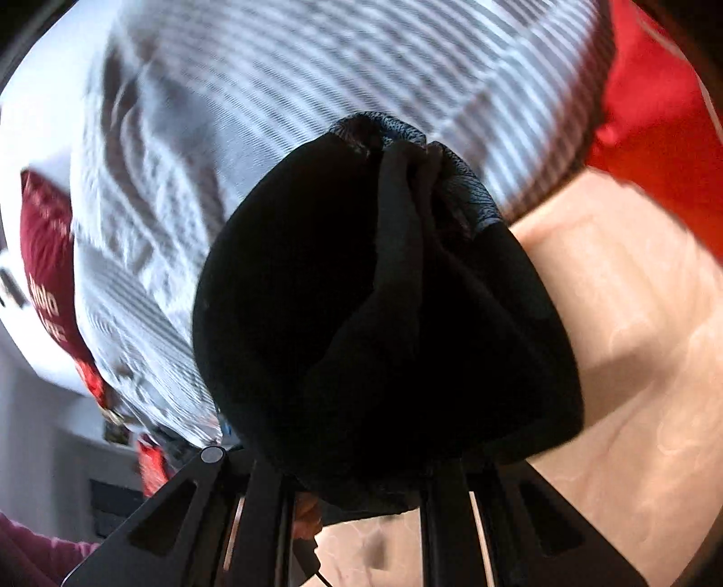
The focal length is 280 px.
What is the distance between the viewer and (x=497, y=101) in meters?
0.143

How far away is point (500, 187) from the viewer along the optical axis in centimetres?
19.2

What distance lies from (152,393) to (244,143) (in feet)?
2.499

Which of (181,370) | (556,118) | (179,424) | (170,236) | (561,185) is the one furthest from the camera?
(179,424)

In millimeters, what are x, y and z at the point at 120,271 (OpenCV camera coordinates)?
(-395, -53, 339)

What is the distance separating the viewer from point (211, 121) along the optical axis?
190 mm

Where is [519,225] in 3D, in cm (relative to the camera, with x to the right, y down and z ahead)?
(14.2, -6.8, 20.9)

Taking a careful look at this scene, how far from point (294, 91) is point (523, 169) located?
187 mm

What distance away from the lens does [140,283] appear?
35.4cm

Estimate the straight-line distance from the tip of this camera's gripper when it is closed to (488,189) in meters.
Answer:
0.181

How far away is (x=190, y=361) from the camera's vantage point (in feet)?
1.535

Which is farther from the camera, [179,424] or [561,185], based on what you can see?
[179,424]

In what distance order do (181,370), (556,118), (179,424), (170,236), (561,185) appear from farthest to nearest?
(179,424), (181,370), (170,236), (561,185), (556,118)

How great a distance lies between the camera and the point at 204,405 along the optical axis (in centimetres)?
56.5

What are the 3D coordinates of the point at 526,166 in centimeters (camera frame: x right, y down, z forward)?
(13.2, -10.6, 17.0)

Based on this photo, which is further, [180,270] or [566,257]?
[180,270]

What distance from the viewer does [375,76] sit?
0.492ft

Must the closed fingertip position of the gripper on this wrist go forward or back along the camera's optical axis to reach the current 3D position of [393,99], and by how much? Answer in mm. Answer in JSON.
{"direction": "forward", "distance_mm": 30}

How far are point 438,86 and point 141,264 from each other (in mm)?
427

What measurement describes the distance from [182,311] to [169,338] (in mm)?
132

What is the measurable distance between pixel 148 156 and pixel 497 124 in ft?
1.116

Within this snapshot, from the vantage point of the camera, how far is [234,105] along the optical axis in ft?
0.587

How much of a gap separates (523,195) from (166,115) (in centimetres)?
34.7

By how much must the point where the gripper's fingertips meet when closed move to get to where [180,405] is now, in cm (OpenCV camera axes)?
(-46.8, 23.4, 46.3)

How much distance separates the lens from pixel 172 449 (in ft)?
2.600

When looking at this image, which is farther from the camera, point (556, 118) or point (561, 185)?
point (561, 185)

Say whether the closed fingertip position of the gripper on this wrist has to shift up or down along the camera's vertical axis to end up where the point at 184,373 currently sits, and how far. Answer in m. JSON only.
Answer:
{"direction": "down", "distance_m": 0.113}
